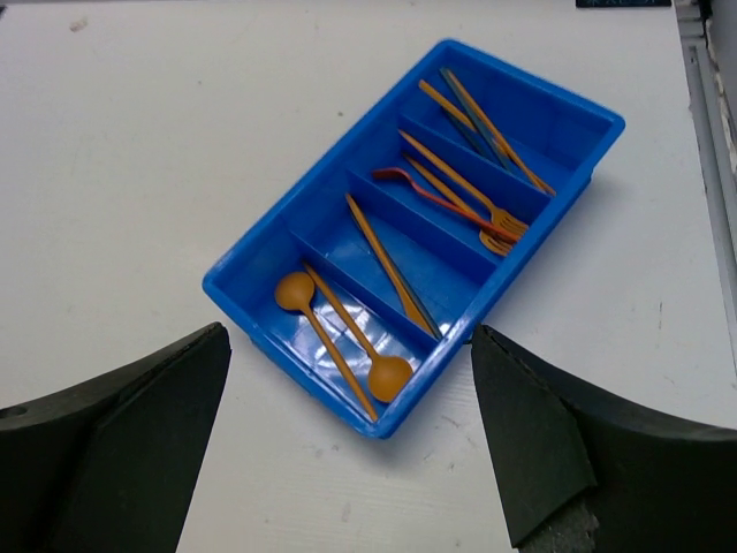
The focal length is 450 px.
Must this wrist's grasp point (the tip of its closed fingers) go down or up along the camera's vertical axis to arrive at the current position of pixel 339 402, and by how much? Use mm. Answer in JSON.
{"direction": "down", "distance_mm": 71}

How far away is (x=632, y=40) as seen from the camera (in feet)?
1.728

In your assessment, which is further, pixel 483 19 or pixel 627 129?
pixel 483 19

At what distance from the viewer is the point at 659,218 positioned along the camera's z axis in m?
0.435

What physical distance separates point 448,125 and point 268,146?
21.1 centimetres

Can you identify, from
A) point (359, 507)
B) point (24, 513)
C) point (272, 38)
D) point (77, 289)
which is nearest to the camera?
point (24, 513)

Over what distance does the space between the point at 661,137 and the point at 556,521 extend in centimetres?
51.3

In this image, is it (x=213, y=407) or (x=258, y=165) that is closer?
(x=213, y=407)

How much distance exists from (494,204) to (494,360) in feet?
1.143

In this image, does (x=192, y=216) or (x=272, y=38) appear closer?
(x=192, y=216)

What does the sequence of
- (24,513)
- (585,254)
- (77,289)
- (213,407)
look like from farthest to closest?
(77,289) → (585,254) → (213,407) → (24,513)

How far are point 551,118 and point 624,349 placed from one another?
0.742 feet

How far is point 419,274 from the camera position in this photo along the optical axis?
434mm

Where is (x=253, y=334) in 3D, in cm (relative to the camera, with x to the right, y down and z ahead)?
(-9.1, 4.0, 35.6)

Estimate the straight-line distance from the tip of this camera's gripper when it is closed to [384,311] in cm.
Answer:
25.3

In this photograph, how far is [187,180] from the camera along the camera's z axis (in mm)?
533

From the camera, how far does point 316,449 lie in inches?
15.51

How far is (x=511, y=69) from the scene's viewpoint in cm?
43.0

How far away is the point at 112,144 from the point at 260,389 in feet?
1.281

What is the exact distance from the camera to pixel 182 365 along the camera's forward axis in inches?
4.34

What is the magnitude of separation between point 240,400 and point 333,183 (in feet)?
0.729

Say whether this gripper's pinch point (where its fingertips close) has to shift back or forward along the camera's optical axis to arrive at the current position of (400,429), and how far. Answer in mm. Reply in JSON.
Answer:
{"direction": "forward", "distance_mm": 242}

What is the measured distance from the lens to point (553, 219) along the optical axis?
0.359 m

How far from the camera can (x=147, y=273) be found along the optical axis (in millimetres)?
490

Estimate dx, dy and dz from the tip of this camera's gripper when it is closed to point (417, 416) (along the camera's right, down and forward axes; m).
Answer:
(0.049, 0.100, 0.244)

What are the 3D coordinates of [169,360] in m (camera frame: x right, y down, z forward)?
(-0.047, 0.018, 0.106)

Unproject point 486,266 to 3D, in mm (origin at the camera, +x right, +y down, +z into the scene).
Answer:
(101, -14, 388)
